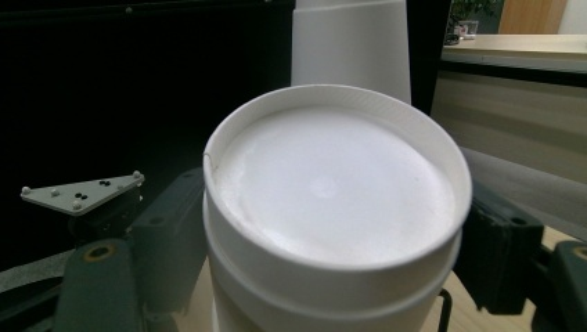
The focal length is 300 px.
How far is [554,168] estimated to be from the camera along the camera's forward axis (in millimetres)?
1254

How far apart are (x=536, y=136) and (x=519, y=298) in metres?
1.57

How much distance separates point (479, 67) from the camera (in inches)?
41.30

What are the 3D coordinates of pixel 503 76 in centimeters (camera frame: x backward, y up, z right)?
(-99.0, 29.4, 69.7)

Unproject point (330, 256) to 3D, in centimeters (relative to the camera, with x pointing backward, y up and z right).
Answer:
(-6.6, -2.0, 0.8)

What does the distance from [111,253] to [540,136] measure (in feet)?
5.35

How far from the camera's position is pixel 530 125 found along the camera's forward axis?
1290mm

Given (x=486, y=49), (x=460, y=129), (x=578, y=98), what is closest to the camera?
(x=578, y=98)

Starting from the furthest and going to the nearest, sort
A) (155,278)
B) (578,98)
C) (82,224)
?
(578,98), (82,224), (155,278)

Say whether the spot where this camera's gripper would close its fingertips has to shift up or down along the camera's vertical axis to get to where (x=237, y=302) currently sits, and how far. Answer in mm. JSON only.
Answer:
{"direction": "down", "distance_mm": 24}

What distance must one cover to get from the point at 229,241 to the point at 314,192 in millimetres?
26

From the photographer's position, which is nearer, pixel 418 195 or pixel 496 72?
pixel 418 195

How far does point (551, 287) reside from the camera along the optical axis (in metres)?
0.07

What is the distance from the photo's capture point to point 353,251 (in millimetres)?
68

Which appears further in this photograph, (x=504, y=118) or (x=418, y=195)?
(x=504, y=118)

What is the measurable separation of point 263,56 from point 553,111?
1.21 meters

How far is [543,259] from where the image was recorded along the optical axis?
0.231 ft

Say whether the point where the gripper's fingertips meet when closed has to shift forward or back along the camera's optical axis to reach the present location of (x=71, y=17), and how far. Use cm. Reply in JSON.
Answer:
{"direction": "forward", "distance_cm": 83.3}

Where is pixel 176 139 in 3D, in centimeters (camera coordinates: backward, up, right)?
(-124.1, 10.9, -48.2)

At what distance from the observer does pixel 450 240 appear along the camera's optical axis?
0.208 feet

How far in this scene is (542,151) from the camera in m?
1.28

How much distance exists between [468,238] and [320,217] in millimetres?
41

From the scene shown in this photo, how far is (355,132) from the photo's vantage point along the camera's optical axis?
0.09m

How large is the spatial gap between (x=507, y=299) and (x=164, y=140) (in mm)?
1294

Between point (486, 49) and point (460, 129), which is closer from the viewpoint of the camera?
point (486, 49)

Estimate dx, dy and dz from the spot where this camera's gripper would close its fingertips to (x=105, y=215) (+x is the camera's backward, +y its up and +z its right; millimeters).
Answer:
(-139, -35, -166)

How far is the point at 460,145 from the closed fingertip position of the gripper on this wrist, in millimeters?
1715
